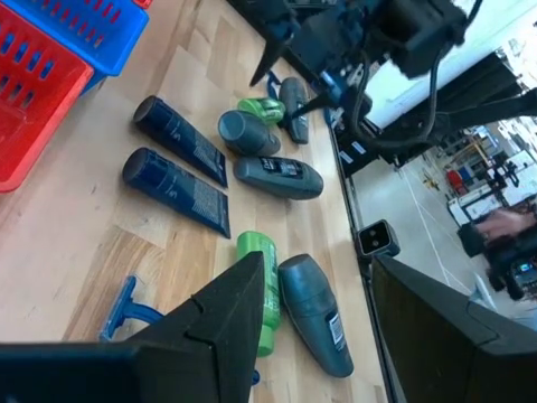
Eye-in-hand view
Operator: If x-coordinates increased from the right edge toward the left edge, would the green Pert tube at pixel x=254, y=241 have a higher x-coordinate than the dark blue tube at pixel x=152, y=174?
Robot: No
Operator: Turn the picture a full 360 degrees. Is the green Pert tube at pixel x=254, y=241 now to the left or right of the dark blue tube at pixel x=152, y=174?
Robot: Right
